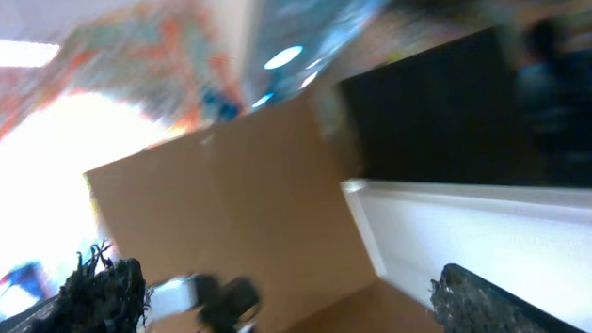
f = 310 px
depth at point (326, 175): 46.7 in
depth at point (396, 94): 42.1 in
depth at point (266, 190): 43.9 in
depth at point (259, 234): 43.2 in
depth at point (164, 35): 89.9 in
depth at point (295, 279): 44.4 in
